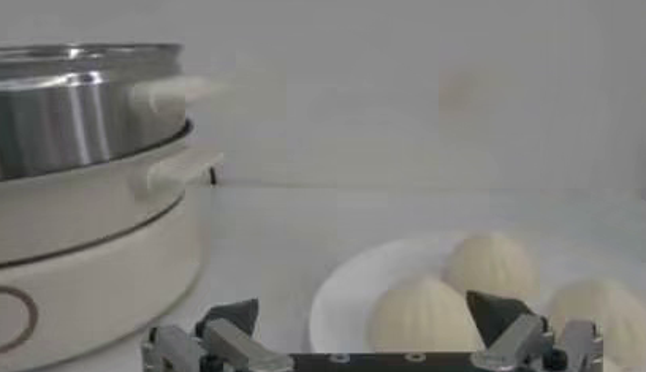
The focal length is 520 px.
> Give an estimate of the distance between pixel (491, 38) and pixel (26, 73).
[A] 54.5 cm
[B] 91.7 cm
[A]
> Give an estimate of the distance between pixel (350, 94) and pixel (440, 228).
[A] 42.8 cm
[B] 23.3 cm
[B]
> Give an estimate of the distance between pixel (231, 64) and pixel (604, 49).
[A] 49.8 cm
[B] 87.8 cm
[A]
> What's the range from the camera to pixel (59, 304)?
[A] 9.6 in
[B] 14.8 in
[B]
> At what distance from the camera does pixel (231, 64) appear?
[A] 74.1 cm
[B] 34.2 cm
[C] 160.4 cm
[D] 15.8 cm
[A]
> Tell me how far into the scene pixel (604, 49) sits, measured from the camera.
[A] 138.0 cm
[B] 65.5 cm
[B]
